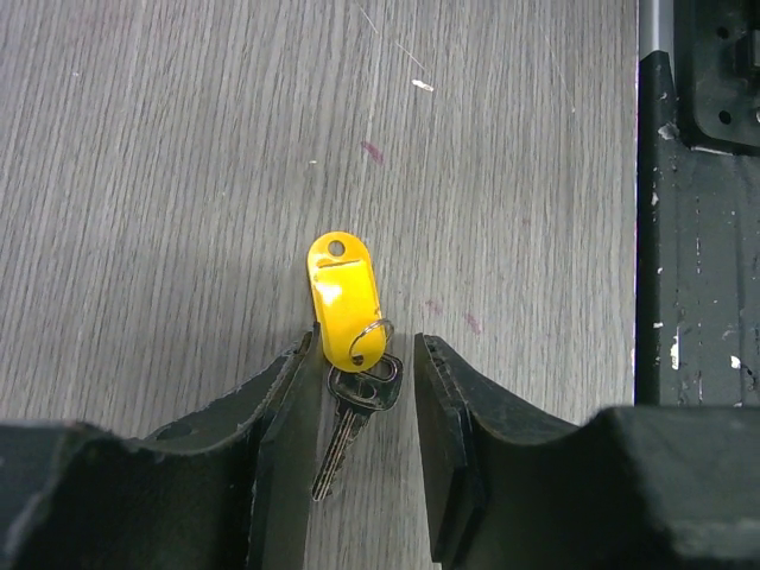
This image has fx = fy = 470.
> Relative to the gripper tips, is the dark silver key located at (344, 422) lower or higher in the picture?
lower
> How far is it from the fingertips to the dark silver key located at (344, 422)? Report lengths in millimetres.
29 mm
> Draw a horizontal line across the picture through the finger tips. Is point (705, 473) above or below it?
below
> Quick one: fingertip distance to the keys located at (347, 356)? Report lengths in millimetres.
8 mm
